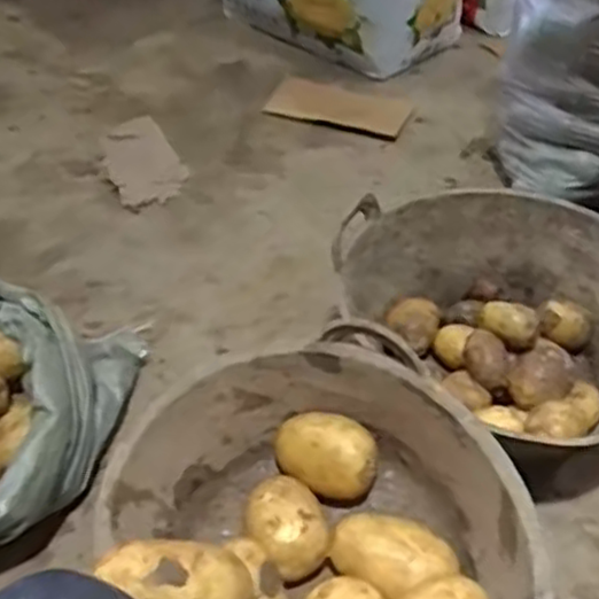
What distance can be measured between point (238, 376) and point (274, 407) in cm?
5.7

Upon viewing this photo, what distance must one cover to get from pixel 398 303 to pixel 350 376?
0.213 m

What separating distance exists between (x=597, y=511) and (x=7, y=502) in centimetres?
61.5

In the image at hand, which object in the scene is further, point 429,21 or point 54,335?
point 429,21

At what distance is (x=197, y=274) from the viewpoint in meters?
1.168

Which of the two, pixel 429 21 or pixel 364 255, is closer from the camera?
pixel 364 255

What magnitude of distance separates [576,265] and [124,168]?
723 millimetres

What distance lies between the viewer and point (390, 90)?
1566mm

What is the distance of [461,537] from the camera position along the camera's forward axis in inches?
31.14

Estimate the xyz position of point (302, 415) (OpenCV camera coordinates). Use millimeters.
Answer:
(4, 122, 848)

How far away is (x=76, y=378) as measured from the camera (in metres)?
0.887

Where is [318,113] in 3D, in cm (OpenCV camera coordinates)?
(3.7, -34.9, 150.8)

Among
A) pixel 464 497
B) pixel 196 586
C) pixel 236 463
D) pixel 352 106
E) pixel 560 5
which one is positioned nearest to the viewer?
pixel 196 586

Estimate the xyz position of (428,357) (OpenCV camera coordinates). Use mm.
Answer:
(165, 74, 1024)

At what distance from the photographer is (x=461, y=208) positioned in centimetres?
107.7

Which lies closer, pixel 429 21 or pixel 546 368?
pixel 546 368

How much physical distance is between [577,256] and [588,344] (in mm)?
117

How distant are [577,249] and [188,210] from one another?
587mm

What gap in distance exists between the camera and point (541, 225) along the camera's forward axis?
3.466 feet

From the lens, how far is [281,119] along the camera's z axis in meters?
1.485

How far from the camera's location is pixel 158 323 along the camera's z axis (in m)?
1.088

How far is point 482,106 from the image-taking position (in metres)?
1.531

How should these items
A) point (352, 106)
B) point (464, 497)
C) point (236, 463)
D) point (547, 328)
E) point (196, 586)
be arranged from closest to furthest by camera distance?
point (196, 586)
point (464, 497)
point (236, 463)
point (547, 328)
point (352, 106)
